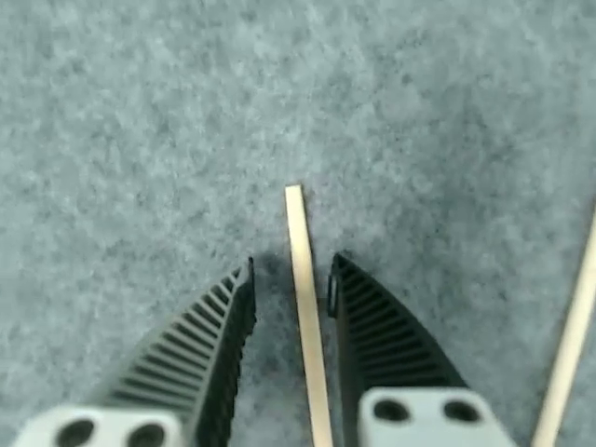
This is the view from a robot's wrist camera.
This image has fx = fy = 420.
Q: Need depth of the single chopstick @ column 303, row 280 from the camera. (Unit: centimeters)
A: 12.4
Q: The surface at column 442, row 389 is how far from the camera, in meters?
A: 0.078
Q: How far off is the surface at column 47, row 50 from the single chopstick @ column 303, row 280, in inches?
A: 3.7
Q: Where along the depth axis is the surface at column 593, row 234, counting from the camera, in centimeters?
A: 13.5
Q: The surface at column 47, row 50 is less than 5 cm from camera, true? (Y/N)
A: N
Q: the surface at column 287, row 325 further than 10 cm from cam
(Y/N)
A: Y
